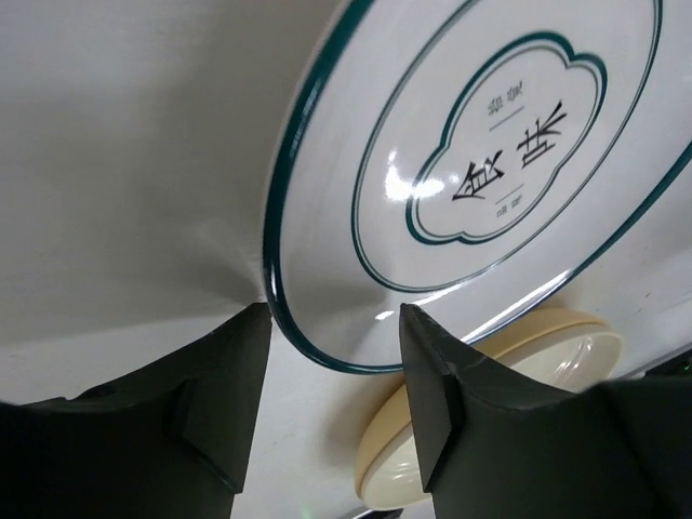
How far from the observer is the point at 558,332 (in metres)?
0.226

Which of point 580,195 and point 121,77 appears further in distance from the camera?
point 580,195

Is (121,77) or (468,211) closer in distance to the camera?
(121,77)

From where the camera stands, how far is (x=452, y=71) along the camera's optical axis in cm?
10.9

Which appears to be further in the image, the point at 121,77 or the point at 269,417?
the point at 269,417

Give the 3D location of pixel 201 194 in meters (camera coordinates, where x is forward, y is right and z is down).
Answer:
(0.110, -0.038, -0.019)

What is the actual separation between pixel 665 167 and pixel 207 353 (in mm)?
215

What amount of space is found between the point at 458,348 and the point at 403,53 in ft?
0.231

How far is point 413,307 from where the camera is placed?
135mm

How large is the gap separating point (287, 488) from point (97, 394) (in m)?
0.246

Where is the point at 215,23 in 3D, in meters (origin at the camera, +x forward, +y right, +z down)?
(0.085, -0.027, -0.049)

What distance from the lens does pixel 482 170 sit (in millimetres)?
140

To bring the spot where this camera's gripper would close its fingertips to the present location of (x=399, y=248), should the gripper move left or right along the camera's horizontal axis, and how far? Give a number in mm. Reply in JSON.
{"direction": "right", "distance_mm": 23}

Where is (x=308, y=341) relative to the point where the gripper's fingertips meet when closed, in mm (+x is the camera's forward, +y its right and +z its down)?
(7, -9, 12)

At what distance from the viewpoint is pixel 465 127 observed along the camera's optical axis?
124 millimetres

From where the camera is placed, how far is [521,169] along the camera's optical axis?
0.149 meters

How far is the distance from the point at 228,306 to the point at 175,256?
2.9cm

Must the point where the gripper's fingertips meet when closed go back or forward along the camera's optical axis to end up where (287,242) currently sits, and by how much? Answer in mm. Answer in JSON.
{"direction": "back", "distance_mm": 28}

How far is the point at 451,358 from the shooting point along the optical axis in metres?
0.092

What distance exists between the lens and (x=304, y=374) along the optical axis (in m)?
0.193

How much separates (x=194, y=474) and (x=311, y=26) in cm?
9.6

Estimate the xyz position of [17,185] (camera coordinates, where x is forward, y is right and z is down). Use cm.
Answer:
(8.9, -7.1, -1.7)

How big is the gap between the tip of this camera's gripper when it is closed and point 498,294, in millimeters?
95

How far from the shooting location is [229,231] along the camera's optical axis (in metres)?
0.122

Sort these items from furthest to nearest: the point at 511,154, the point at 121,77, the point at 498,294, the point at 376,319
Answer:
the point at 498,294
the point at 376,319
the point at 511,154
the point at 121,77

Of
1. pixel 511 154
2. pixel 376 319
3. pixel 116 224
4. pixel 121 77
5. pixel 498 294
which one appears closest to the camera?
pixel 121 77

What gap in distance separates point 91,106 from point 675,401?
0.104 m
